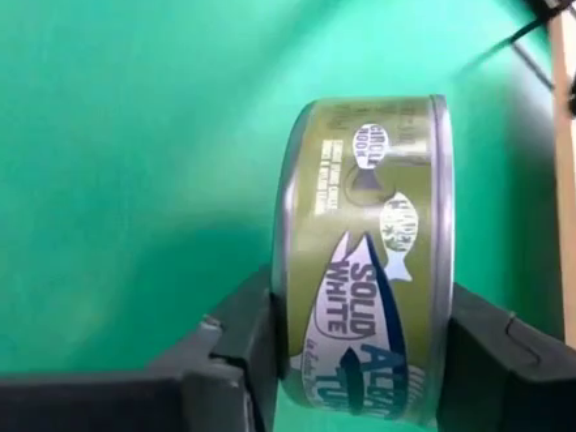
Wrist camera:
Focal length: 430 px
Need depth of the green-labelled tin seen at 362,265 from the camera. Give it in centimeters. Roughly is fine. roughly 8 centimeters
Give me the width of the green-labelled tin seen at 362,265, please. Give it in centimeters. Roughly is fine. roughly 3 centimeters
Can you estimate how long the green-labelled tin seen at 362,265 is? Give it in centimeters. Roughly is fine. roughly 7 centimeters
